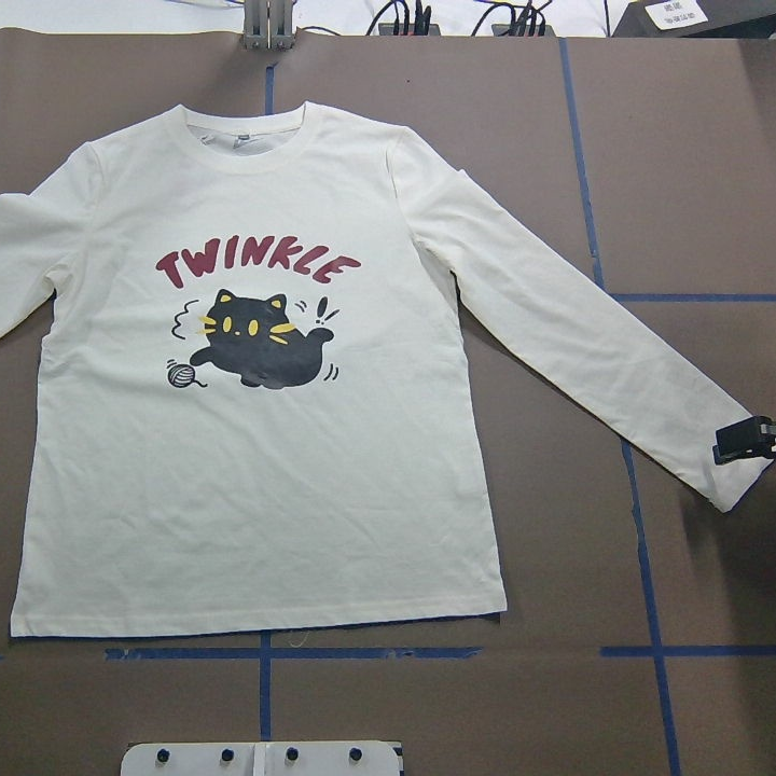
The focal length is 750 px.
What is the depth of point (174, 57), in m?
1.030
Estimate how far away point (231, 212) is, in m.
0.939
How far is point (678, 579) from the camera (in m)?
0.790
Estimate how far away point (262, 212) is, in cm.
93.6
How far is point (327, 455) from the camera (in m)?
0.828
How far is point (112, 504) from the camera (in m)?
0.807
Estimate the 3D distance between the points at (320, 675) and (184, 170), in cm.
61.9
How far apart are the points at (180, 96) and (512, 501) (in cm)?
67.1
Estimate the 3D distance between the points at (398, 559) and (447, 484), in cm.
9.9
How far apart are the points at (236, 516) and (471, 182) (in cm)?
51.6
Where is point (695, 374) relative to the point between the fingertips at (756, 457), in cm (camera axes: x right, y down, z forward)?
-3.7, -9.0, 5.2
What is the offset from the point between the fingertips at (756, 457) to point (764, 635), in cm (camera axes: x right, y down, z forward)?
-1.7, 17.8, -4.2
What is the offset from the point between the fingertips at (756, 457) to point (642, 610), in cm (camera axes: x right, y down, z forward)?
-13.8, 15.5, -3.3
